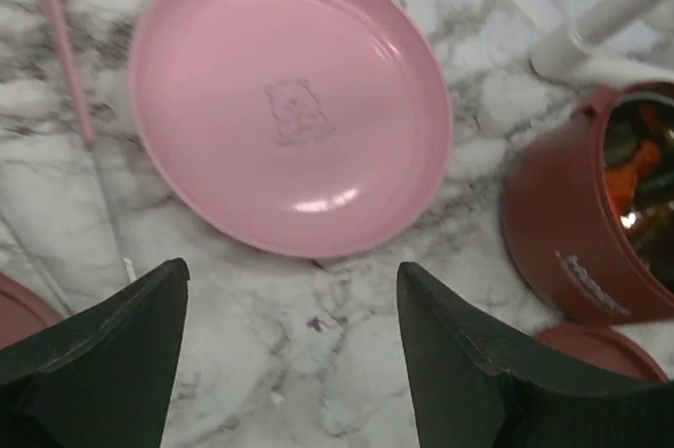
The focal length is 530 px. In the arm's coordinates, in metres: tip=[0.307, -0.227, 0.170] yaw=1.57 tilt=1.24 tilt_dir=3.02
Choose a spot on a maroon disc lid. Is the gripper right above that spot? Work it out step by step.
Maroon disc lid: at (603, 348)
Where the gripper would land: (205, 332)
Error right in the image: about 0.272 m
Error up in the image: about -0.003 m
Image right, in the arm's axes = (cos(yaw), sin(yaw)) = (cos(1.57), sin(1.57)) = (0.001, 1.000)
Image up, in the arm's axes = (-sin(yaw), cos(yaw)) = (-1.000, 0.001)
Move = error right * image right + error up * image up = 0.272 * (0.001, 1.000) + (-0.003) * (-1.000, 0.001) = (0.003, 0.272) m
New position = tip + move = (0.307, -0.227) + (0.003, 0.272) = (0.310, 0.045) m
Length of the move = sqrt(0.003^2 + 0.272^2) = 0.272 m
Lined up (within 0.02 m)? 0.272 >= 0.02, so no
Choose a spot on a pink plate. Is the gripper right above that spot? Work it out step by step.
Pink plate: at (291, 96)
Where the gripper would land: (205, 332)
Error right in the image: about 0.042 m
Error up in the image: about 0.147 m
Image right, in the arm's axes = (cos(yaw), sin(yaw)) = (cos(1.57), sin(1.57)) = (0.001, 1.000)
Image up, in the arm's axes = (-sin(yaw), cos(yaw)) = (-1.000, 0.001)
Move = error right * image right + error up * image up = 0.042 * (0.001, 1.000) + 0.147 * (-1.000, 0.001) = (-0.147, 0.042) m
New position = tip + move = (0.307, -0.227) + (-0.147, 0.042) = (0.160, -0.185) m
Length of the move = sqrt((-0.147)^2 + 0.042^2) = 0.153 m
Lined up (within 0.02 m)? 0.153 >= 0.02, so no
